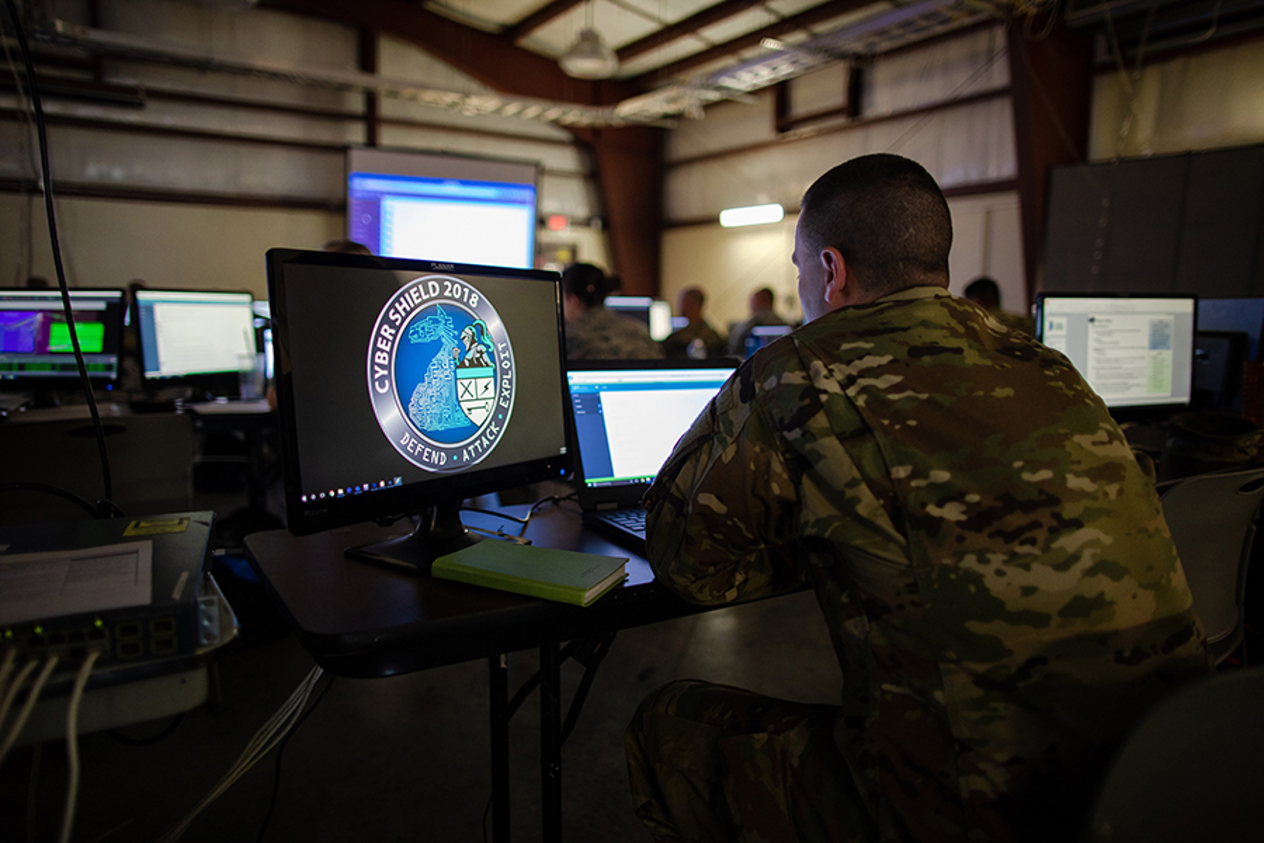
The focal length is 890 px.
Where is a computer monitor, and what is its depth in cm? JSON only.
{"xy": [412, 389], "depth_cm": 140.1}
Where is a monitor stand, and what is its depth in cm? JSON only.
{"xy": [422, 540], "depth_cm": 152.2}
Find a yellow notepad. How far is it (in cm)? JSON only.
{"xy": [532, 571], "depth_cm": 133.1}
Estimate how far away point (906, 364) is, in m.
1.155
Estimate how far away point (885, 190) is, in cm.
134.2
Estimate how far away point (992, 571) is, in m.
1.075
